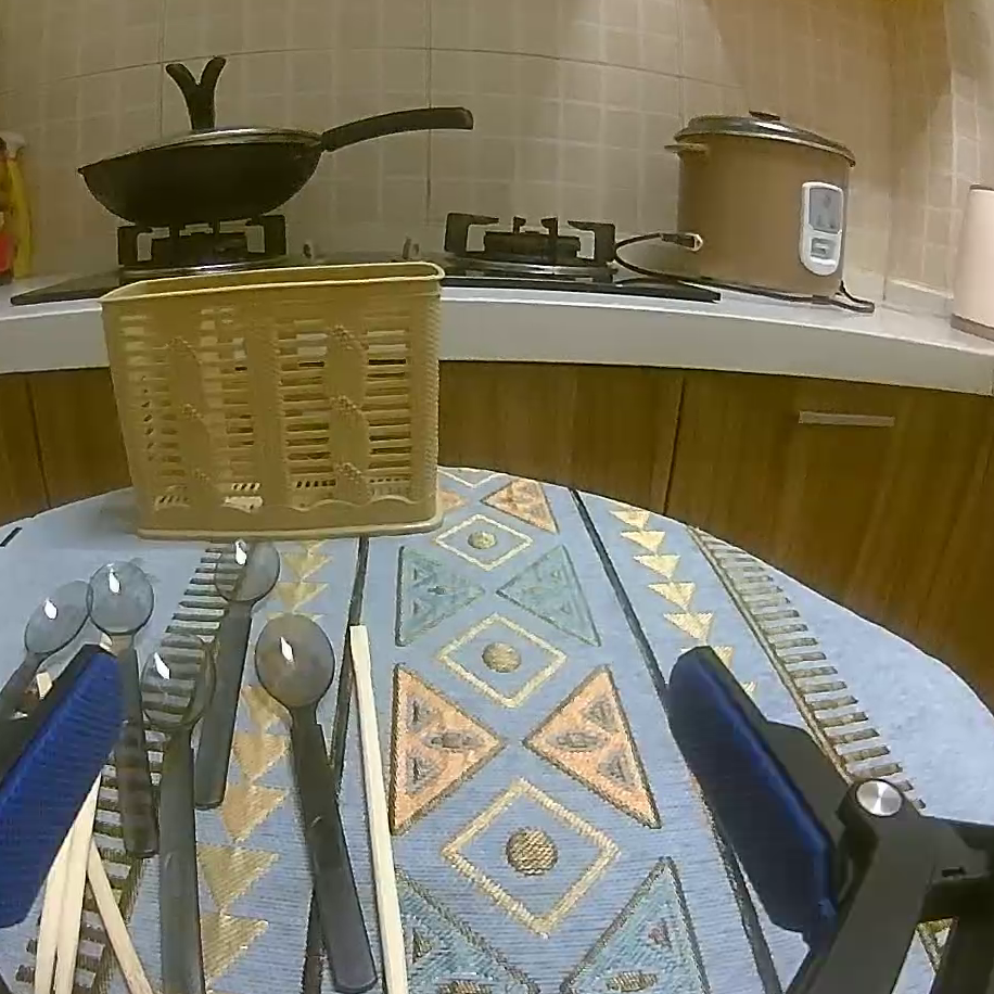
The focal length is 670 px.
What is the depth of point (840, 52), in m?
0.908
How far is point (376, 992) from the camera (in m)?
0.143
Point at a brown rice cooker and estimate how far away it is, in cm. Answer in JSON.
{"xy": [762, 187], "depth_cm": 71.3}
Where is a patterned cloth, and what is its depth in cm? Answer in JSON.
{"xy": [594, 952], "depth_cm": 15.0}
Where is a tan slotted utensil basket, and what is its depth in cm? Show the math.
Location: (280, 398)
Opposite edges: (119, 405), (438, 396)
Size in the image = sqrt((438 - 119)**2 + (405 - 396)**2) = 319 px
Real size ~ 17.7 cm
Distance = focal length * real size / size in the image = 670 * 17.7 / 319 = 37.2 cm
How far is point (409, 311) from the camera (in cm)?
33.2
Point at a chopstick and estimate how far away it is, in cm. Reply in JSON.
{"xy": [389, 912], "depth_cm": 16.8}
